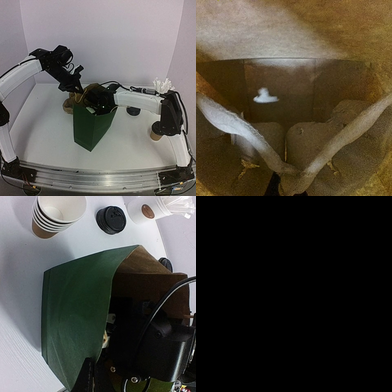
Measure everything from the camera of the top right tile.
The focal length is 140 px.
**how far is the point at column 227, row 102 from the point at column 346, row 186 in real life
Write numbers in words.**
Fifteen centimetres

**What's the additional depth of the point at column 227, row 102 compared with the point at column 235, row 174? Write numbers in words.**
Seven centimetres

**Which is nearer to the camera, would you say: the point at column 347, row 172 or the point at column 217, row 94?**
The point at column 347, row 172

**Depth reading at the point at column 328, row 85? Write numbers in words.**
Fifteen centimetres

